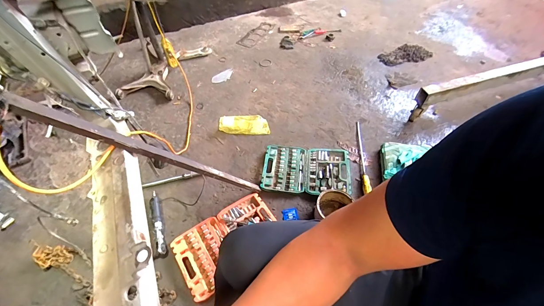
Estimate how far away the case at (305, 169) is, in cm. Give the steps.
Edges: (261, 169), (351, 175)
True size ~ 42.0 cm
Size in pixels = sqrt((351 - 261)**2 + (175 - 169)**2) = 90 px
Focal length ~ 250 px
Distance from the camera = focal length * true size / size in pixels = 250 * 42.0 / 90 = 116.7 cm
